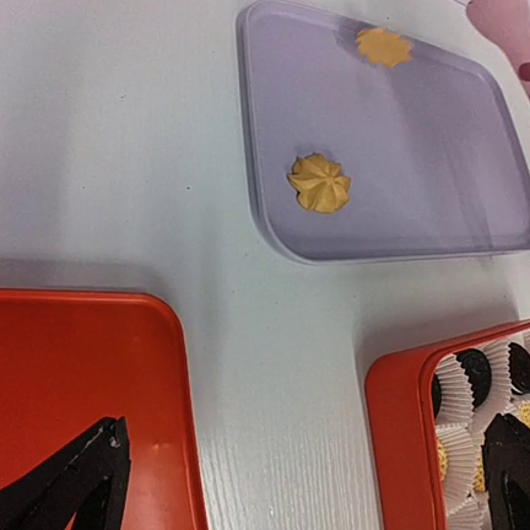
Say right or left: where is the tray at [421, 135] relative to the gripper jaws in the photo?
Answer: Right
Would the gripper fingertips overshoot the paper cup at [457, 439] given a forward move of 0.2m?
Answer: Yes
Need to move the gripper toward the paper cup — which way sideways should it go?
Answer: Right
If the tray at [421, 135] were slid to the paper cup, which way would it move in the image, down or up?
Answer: Down
